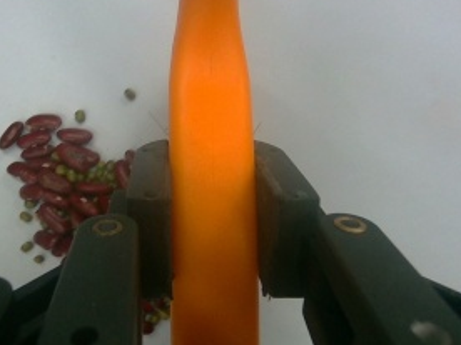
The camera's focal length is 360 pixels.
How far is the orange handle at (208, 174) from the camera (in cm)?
8.6
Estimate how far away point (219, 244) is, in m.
0.08
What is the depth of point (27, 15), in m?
0.18
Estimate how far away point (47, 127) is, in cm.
16.9
